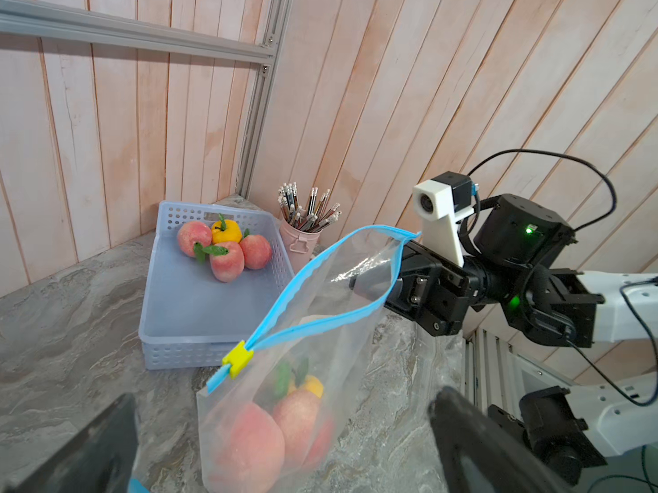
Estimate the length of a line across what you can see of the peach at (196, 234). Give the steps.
Actual span ~ 6.6 cm
Opposite edges: (179, 247), (207, 226)
Span in pixels = sqrt((207 - 179)**2 + (247 - 226)**2) = 35 px
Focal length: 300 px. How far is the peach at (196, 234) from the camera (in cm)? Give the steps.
Depth = focal length * actual span / span in pixels = 300 * 6.6 / 35 = 56.6 cm
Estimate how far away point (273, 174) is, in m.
0.84
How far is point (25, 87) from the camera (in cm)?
37.8
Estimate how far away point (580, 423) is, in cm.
38.7
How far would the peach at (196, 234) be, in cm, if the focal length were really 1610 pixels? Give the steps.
Depth = focal length * actual span / span in pixels = 1610 * 6.6 / 35 = 303.6 cm
